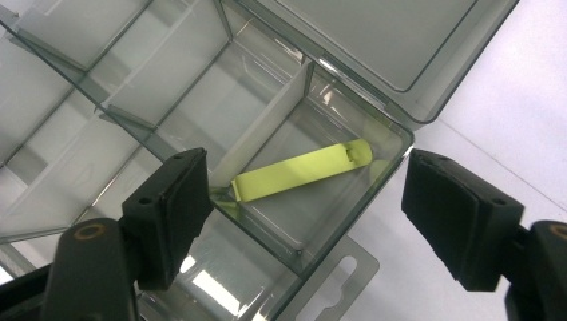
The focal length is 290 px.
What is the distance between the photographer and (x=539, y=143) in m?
0.14

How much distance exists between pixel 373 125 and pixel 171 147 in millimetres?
101

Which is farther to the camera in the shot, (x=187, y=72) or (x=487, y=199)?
(x=187, y=72)

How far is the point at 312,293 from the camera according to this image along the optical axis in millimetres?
105

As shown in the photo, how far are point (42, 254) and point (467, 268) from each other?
0.593 ft

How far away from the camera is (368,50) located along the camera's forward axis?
0.15 metres

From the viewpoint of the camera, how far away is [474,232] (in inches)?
2.61

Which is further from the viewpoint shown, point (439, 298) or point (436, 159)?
point (439, 298)

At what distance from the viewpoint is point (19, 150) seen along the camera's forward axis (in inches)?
5.79

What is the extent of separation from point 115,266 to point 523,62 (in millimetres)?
194

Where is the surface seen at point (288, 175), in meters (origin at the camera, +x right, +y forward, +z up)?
(0.002, 0.131, -0.007)

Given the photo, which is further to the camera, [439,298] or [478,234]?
[439,298]

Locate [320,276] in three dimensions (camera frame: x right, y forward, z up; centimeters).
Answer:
(1.4, 10.6, -4.2)

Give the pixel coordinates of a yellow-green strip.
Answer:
[301,171]

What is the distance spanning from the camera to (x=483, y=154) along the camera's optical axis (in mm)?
143

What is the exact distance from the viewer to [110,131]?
11.9 centimetres

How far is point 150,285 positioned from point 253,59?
116 millimetres

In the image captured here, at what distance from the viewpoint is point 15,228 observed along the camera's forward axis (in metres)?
0.11
